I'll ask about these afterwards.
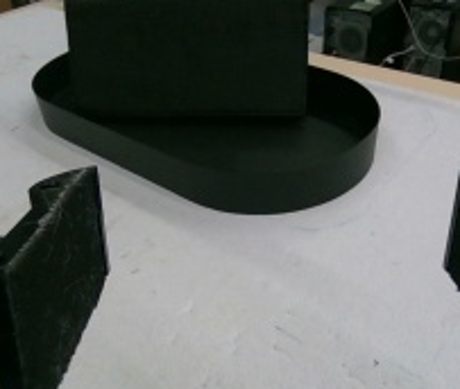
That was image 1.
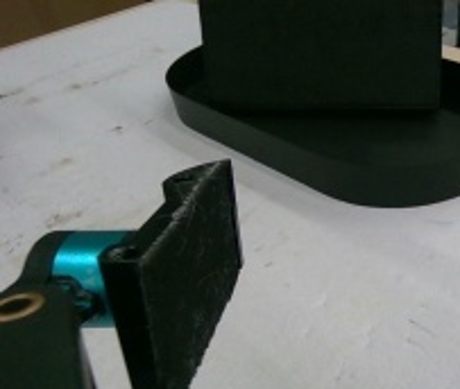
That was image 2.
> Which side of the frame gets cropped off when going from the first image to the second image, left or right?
right
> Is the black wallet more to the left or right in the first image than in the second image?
left
